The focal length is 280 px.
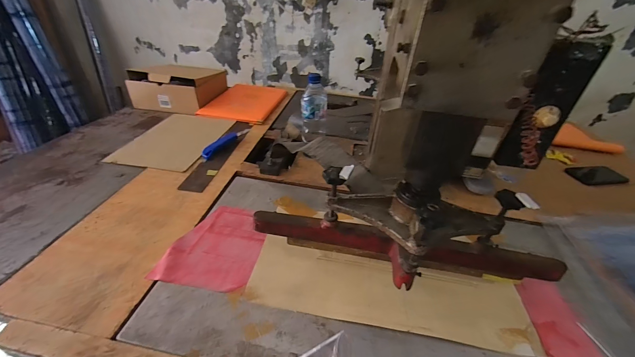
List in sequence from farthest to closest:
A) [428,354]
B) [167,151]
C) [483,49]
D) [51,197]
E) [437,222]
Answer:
[167,151]
[51,197]
[428,354]
[437,222]
[483,49]

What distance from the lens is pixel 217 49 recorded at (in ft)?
5.87

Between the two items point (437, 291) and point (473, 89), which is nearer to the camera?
point (473, 89)

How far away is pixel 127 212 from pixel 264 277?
338mm

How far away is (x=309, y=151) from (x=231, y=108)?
638 mm

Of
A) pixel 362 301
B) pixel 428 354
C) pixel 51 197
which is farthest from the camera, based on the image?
pixel 51 197

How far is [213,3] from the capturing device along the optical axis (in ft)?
5.37

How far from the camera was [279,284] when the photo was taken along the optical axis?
460mm

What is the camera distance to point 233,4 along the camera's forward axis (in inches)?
63.45

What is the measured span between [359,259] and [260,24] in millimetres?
1606

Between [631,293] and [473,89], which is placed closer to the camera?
[473,89]

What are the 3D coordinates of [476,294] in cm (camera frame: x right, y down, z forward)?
(27.4, 19.9, 47.6)

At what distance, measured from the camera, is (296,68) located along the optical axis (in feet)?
5.67

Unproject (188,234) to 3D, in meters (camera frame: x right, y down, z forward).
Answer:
(-0.250, 0.109, 0.537)

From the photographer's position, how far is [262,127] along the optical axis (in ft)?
3.08

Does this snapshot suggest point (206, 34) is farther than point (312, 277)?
Yes

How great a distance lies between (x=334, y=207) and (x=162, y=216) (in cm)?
38.6

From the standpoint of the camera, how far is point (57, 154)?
0.75m

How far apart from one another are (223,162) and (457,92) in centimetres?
61.9

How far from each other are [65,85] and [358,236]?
209.6 cm

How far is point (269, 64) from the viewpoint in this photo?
1.75 meters

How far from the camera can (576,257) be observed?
563 millimetres

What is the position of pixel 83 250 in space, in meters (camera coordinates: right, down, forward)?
(-0.412, 0.126, 0.488)
